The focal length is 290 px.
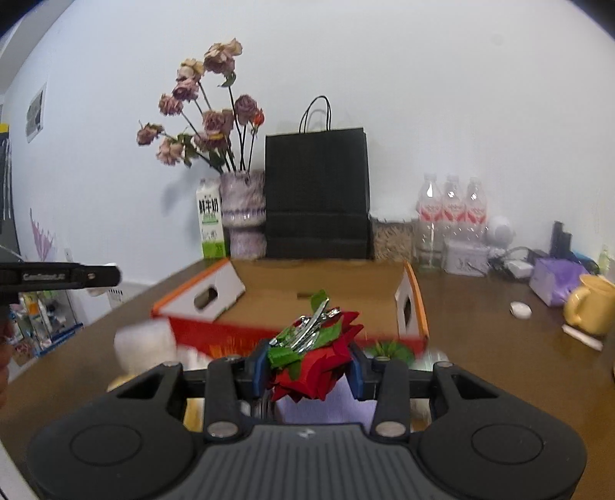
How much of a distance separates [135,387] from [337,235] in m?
0.626

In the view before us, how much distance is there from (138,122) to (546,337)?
1.335 m

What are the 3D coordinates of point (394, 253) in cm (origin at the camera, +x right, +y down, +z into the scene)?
(20.4, -5.7, 65.3)

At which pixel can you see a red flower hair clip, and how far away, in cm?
(314, 360), 11.2 cm

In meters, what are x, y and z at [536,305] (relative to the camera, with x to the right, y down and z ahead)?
(0.435, 0.054, 0.415)

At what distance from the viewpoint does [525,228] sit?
2.033 ft

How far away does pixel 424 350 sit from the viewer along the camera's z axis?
0.253 metres

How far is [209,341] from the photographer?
1.028ft

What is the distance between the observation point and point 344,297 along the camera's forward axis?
0.499 metres

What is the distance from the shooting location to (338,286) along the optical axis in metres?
0.494

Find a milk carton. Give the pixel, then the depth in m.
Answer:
(210,223), 0.776 m

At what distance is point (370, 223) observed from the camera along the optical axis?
0.648 metres

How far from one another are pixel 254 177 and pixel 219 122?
17.7 cm

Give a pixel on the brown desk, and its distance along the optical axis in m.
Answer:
[481,327], 0.378 m

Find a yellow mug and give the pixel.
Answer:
[588,304]

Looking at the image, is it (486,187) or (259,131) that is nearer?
(486,187)

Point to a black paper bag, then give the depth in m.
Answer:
[317, 195], 0.658 m

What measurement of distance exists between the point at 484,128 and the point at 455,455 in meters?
0.801

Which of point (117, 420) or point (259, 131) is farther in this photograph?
point (259, 131)

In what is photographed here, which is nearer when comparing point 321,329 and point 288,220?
point 321,329

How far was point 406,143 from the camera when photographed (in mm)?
649

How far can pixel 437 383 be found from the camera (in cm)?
7.9
